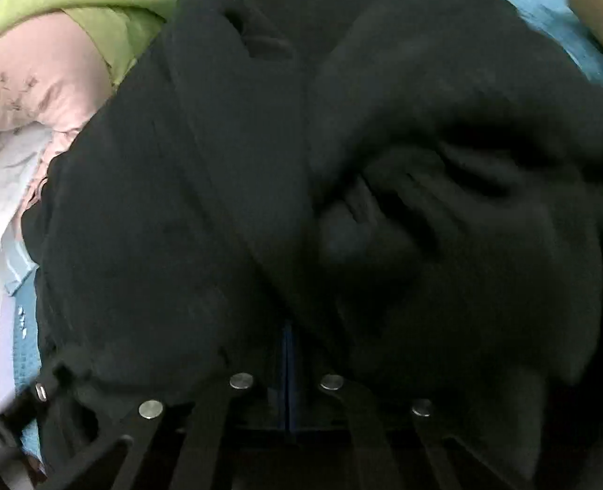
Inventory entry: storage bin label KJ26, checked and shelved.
the depth at the point located at [332, 182]?
=> 11.7 cm.
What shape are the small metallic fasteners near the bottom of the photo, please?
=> Round
Is the distance from the camera to pixel [408, 152] greater than the distance to pixel [95, 185]?
=> No.
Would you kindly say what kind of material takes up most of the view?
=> Crumpled cloth
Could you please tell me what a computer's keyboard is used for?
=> A keyboard is used to type text and enter commands into a computer.
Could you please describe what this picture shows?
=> A close-up view of rumpled dark fabric fills most of the picture, with dark gripper parts along the bottom edge and some colourful items peeking out at the sides.
Please tell me the depth of pixel [282, 119] as seen from the camera.
=> 11.8 cm.
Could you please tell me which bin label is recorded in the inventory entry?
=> The recorded bin label is KJ26.
